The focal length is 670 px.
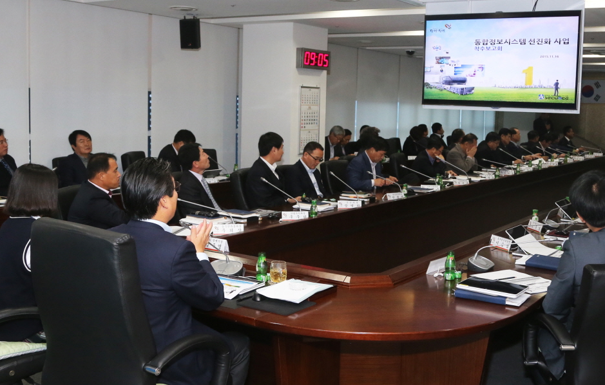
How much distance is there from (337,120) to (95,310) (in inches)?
365

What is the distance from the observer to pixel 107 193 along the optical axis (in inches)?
148

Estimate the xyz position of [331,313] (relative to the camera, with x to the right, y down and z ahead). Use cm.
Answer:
(10, 42, 232)

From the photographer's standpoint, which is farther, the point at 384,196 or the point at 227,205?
the point at 227,205

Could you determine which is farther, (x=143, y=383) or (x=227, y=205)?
(x=227, y=205)

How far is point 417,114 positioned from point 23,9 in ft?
28.6

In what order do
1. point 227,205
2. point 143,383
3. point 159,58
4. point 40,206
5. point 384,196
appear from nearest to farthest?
1. point 143,383
2. point 40,206
3. point 384,196
4. point 227,205
5. point 159,58

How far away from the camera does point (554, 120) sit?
17.0 metres

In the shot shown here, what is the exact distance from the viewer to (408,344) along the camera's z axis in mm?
2627

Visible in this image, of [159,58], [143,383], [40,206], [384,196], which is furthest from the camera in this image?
[159,58]

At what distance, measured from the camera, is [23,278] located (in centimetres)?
254

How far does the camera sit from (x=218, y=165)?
24.3ft

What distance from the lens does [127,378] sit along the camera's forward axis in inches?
77.3

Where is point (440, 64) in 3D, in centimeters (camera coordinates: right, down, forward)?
(115, -106, 554)

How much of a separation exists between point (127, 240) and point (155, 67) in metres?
6.19

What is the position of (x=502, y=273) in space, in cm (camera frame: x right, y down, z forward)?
(86, 35, 287)

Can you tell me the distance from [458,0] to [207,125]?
3.90 meters

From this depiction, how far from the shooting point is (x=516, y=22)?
5.14 m

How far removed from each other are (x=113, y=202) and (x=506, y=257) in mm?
2128

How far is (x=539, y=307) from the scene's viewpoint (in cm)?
265

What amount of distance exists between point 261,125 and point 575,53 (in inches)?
160

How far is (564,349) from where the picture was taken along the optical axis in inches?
86.2

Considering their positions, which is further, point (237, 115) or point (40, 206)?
point (237, 115)
